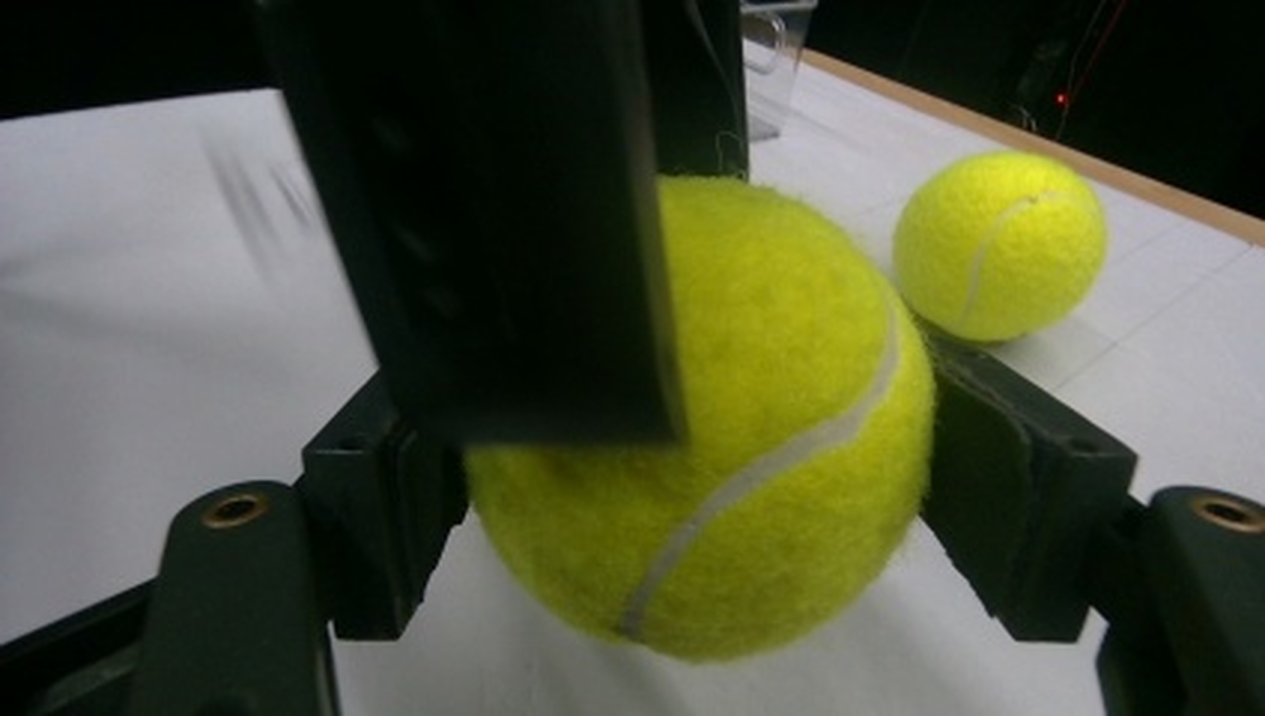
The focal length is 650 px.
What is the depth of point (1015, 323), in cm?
21.6
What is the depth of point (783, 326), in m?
0.062
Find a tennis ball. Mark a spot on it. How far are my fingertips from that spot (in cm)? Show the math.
Where the fingertips would meet: at (682, 395), depth ≈ 11.2 cm
Tennis ball: at (997, 243), depth ≈ 20.3 cm
Ahead = object depth − fingertip depth = 20.3 − 11.2 = 9.1 cm
Right of the fingertips ≈ 10.7 cm
Down from the fingertips ≈ -4.3 cm
Total distance = √(ahead² + right² + down²) = √(9.1² + 10.7² + (-4.3)²) = 14.7 cm
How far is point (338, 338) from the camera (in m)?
0.218
